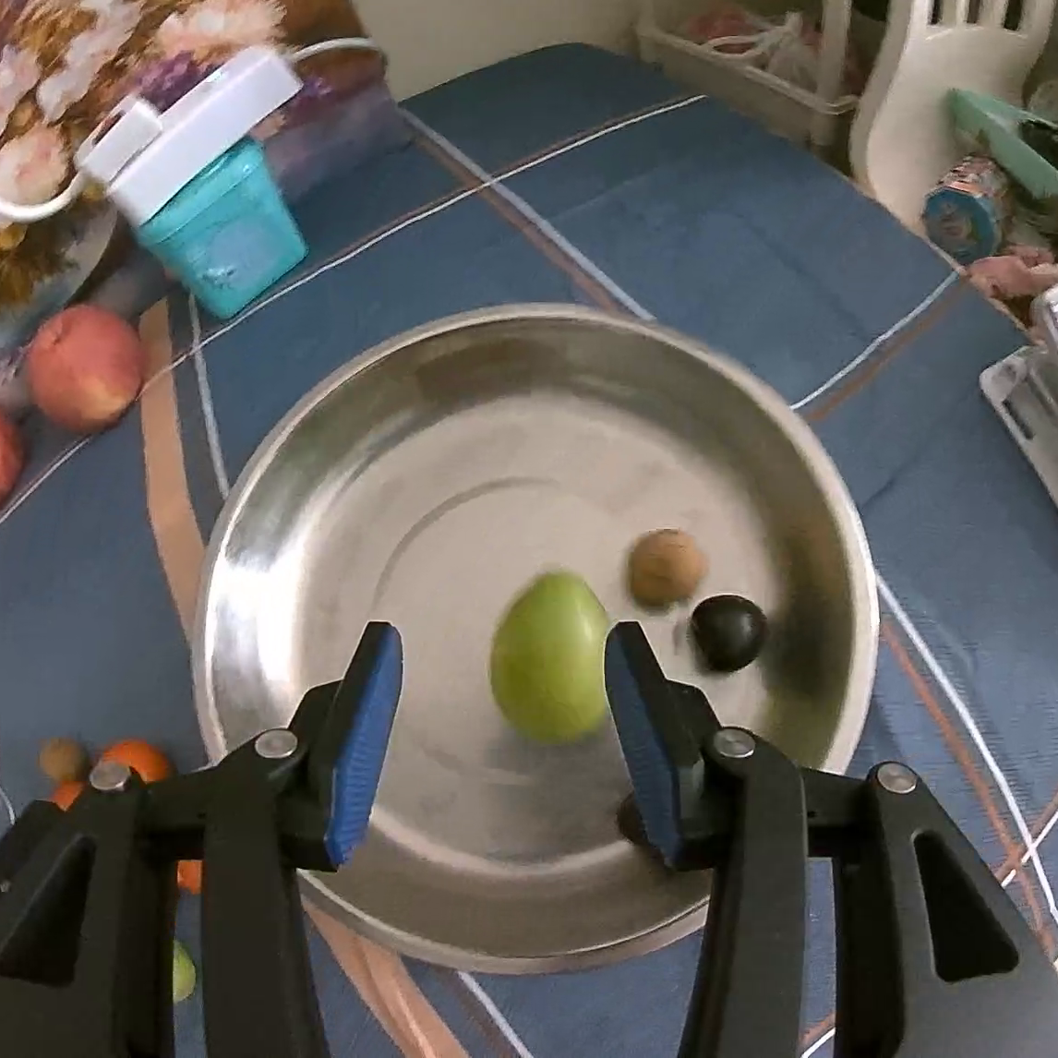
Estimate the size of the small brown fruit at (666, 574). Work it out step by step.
Physical size ≈ 2.6 cm
Edge pixels: (648, 532), (679, 604)
Size in pixels = sqrt((679 - 648)^2 + (604 - 532)^2) = 78 px
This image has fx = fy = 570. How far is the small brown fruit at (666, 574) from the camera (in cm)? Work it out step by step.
Depth = focal length * physical size / size in pixels = 570 * 2.6 / 78 = 19.0 cm
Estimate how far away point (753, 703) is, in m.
0.17
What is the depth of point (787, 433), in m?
0.17
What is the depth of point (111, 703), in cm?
21.3
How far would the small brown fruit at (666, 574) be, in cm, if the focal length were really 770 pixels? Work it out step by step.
Depth = focal length * physical size / size in pixels = 770 * 2.6 / 78 = 25.7 cm
